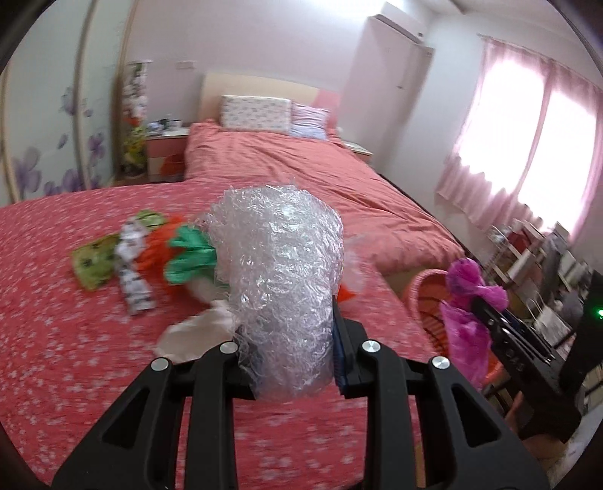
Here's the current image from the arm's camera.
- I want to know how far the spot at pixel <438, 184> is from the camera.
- About 2.37 meters.
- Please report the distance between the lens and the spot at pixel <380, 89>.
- About 2.34 meters.
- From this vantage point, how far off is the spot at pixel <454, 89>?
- About 1.89 meters.
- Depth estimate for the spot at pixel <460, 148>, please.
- About 2.03 meters.
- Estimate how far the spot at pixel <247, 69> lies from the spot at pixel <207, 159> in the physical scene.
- About 1.30 meters.
